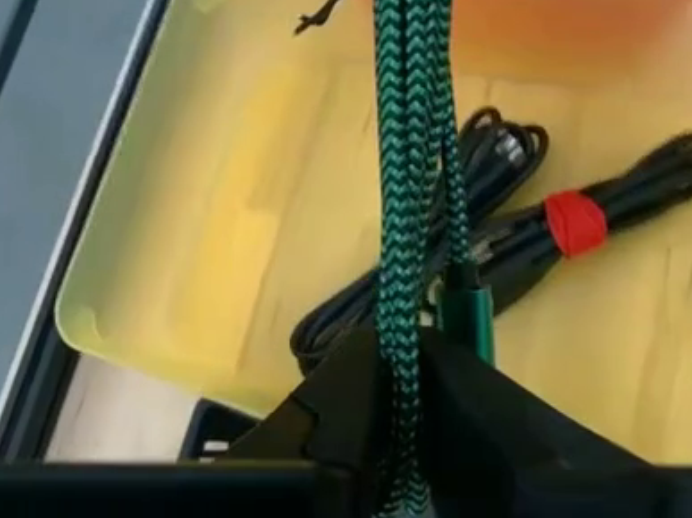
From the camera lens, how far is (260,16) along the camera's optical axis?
288 millimetres

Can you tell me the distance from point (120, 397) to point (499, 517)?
27.7cm

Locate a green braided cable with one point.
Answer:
(401, 197)

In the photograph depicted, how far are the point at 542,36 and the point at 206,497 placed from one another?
0.827ft

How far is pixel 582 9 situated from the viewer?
219 mm

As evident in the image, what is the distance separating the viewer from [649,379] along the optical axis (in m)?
0.225

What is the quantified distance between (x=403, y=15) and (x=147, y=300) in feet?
0.746

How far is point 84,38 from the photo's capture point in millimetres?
1651

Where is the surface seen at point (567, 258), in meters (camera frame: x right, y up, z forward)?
(0.094, 0.000, 0.244)

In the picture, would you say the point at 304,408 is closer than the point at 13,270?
Yes

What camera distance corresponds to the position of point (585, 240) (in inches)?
8.63

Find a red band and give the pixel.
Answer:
[567,222]

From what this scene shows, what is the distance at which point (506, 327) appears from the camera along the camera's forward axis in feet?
0.811

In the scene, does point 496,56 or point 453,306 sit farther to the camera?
point 496,56

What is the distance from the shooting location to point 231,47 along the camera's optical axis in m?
0.298

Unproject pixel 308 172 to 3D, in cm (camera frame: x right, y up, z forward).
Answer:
(-1.9, 4.4, 29.6)

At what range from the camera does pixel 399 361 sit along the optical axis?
0.091m

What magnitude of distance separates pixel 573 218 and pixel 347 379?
6.52 inches

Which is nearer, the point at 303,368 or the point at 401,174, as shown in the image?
the point at 401,174
